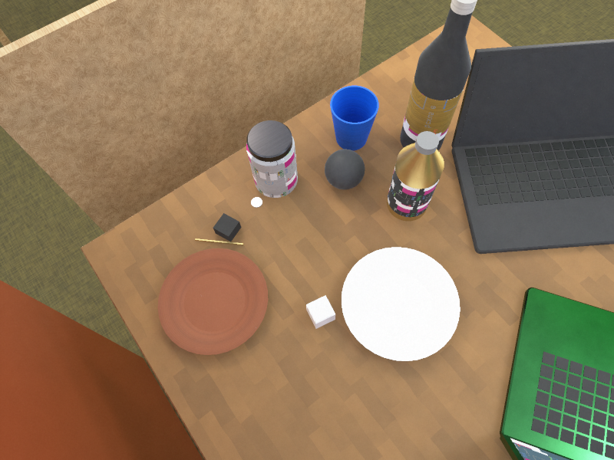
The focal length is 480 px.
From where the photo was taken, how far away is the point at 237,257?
2.524 feet

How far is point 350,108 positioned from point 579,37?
4.755 feet

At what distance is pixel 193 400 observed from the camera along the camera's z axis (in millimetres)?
693

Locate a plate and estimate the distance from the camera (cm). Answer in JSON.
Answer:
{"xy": [401, 303], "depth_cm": 74.0}

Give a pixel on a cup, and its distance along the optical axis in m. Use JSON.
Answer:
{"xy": [353, 111], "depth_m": 0.856}

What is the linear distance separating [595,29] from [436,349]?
5.667 feet

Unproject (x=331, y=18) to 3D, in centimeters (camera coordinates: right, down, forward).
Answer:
(6.3, -55.0, 125.3)

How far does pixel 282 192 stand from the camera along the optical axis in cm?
81.0

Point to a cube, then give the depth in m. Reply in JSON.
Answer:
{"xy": [321, 311], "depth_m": 0.709}

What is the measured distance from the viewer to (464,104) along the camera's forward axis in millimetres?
777

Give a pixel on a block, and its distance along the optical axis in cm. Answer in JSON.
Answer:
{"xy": [227, 227], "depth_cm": 78.4}

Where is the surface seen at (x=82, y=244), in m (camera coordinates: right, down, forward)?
(-0.703, 0.044, 1.513)

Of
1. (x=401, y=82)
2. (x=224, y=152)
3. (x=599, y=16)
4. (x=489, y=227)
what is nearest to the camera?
(x=489, y=227)

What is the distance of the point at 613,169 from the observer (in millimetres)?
819

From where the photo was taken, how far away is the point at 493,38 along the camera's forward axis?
0.97 metres

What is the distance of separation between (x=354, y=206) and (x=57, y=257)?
1.10 m

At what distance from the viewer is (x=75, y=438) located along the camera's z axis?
0.65 metres

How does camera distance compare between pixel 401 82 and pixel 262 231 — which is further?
pixel 401 82

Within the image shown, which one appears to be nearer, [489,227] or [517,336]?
[517,336]

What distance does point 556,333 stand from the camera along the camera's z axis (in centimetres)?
70.6

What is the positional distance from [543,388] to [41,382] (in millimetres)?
692
